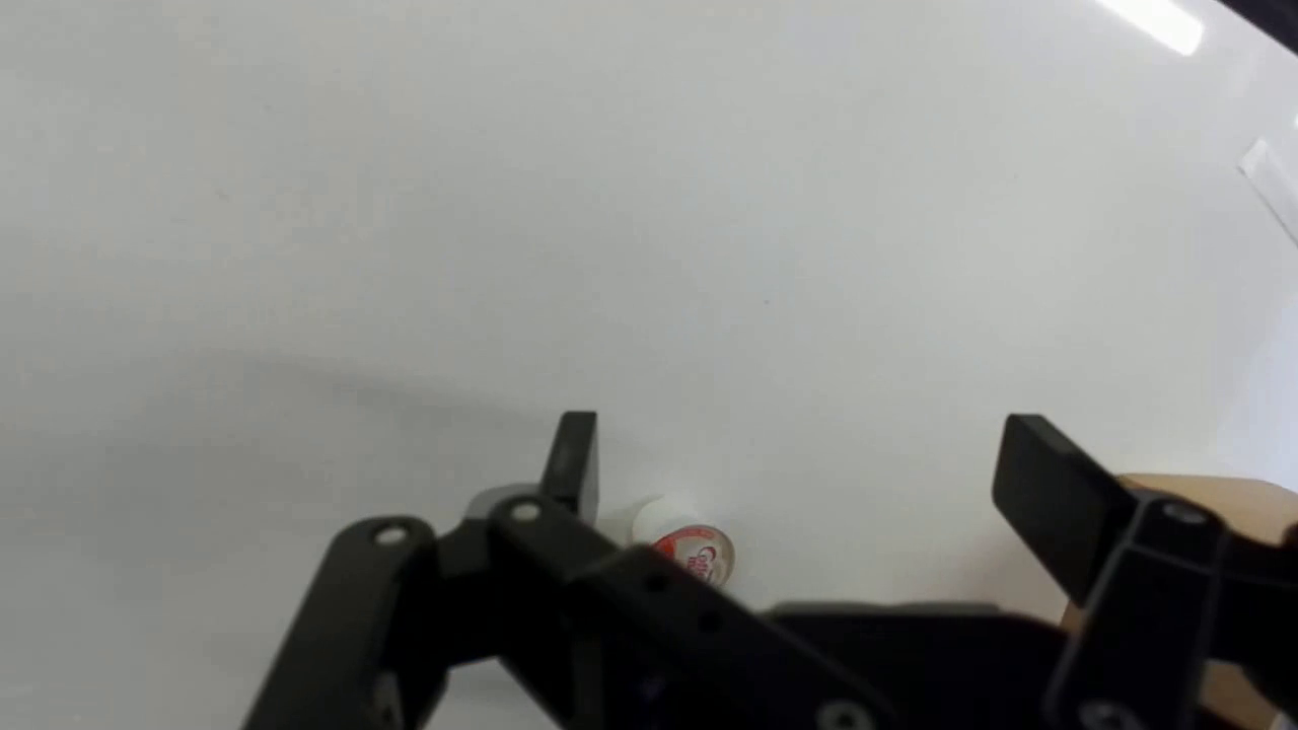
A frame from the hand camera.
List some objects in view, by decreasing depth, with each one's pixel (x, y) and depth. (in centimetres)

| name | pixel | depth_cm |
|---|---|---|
| brown cardboard box | [1258, 510] | 34.5 |
| white bottle | [669, 524] | 27.0 |

